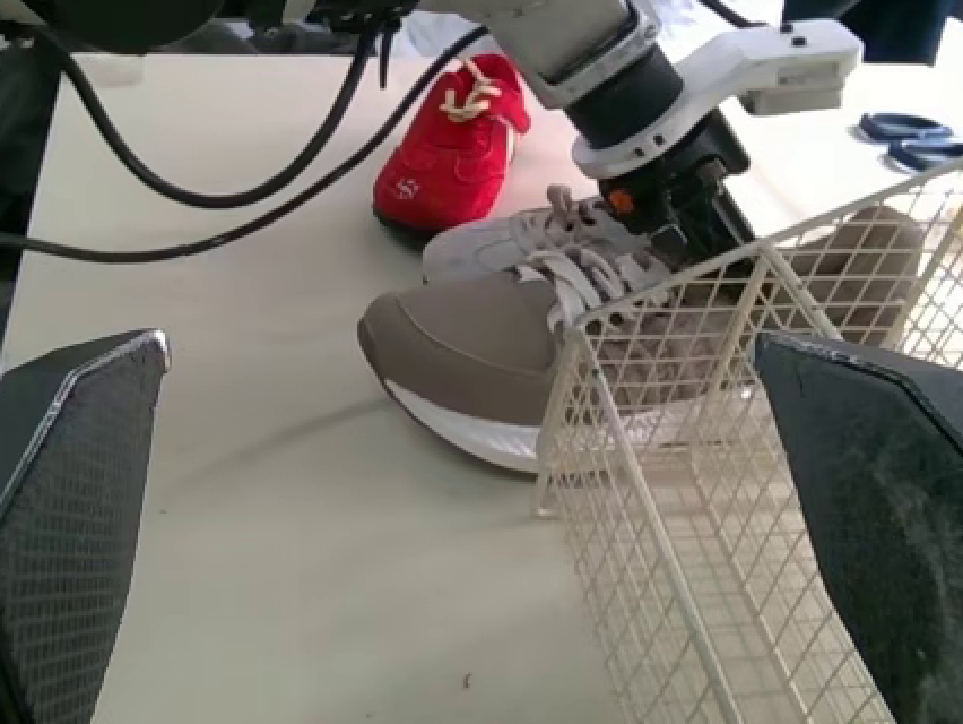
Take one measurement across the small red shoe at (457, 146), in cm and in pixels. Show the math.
Physical span ≈ 6.6 cm
Edge pixels: (413, 120), (504, 175)
Apparent span = √((504 - 413)² + (175 - 120)²) = 106 px
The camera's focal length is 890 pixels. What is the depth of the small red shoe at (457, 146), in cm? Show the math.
Depth = focal length × physical span / apparent span = 890 × 6.6 / 106 = 55.4 cm
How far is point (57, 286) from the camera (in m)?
0.450
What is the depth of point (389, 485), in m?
0.379
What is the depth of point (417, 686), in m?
0.314
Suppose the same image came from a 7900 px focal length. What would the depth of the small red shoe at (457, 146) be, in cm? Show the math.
Depth = focal length × physical span / apparent span = 7900 × 6.6 / 106 = 491.9 cm
